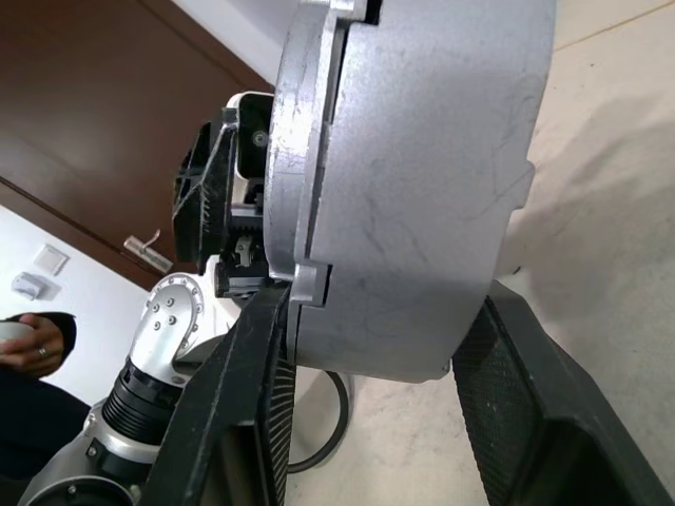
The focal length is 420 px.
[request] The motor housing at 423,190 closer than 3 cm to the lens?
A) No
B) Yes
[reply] A) No
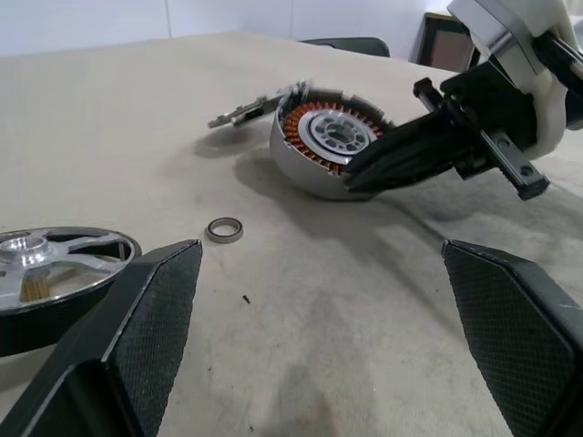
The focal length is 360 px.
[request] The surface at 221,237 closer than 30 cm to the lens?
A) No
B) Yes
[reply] B) Yes
